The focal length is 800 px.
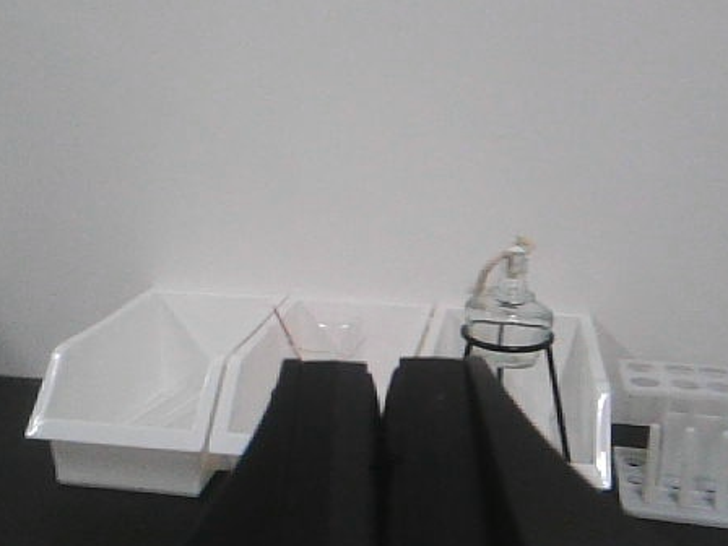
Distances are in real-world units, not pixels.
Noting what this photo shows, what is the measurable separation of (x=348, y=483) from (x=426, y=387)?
0.94 inches

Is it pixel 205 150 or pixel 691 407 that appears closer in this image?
pixel 691 407

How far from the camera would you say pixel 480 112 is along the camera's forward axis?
77.4cm

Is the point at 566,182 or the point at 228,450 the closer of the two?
the point at 228,450

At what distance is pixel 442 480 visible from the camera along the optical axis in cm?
9.2

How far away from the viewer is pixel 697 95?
73.0 centimetres

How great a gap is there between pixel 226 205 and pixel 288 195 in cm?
6.9

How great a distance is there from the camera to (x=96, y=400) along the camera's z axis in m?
0.756

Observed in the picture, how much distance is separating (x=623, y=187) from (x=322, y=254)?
1.020 ft

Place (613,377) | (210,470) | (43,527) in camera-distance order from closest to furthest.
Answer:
(43,527) → (210,470) → (613,377)

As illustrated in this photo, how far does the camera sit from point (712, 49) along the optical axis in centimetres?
71.7

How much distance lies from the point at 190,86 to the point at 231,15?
0.086 m

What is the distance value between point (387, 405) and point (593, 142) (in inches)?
27.74

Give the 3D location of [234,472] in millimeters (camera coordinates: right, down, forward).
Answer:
(-14, 22, 92)

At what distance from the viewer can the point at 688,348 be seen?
796 millimetres

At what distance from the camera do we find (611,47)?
733mm

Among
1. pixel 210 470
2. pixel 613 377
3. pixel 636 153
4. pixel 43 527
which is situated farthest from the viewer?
pixel 613 377

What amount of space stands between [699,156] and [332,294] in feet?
1.281

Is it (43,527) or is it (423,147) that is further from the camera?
(423,147)

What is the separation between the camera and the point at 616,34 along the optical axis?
729 millimetres

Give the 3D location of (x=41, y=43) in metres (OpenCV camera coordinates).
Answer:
(-0.342, -0.244, 0.843)

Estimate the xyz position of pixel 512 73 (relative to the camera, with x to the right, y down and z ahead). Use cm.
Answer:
(14.3, -19.2, 75.8)

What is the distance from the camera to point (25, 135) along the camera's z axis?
87.5cm
